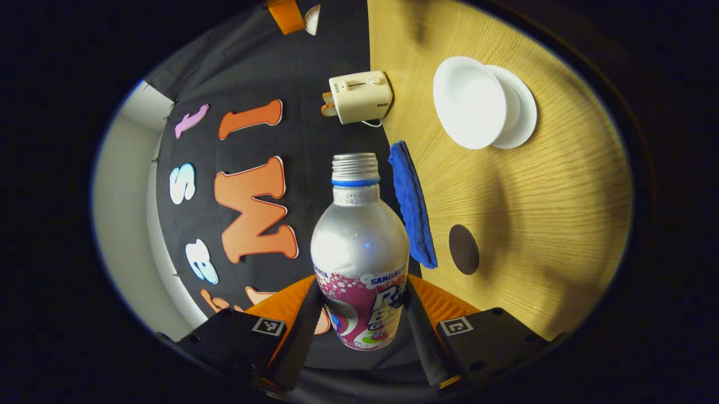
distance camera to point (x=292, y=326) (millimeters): 67
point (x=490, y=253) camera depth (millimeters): 186
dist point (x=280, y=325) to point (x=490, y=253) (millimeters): 247
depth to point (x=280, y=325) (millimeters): 62
